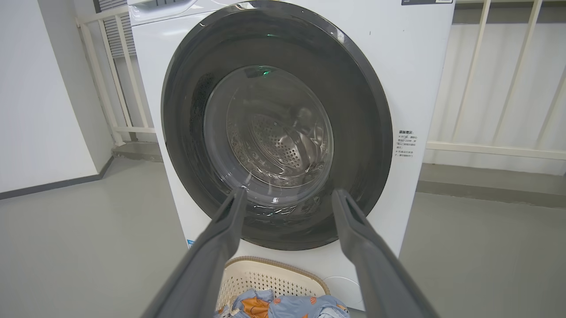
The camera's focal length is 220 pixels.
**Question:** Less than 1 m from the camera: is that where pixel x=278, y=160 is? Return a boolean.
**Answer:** True

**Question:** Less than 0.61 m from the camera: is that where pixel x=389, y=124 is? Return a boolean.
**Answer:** True

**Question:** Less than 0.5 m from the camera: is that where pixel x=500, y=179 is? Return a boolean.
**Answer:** False

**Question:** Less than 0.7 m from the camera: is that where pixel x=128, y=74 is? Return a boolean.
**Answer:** False

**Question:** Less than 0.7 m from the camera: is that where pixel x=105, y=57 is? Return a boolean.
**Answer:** False

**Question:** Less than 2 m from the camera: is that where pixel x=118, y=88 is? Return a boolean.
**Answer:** True

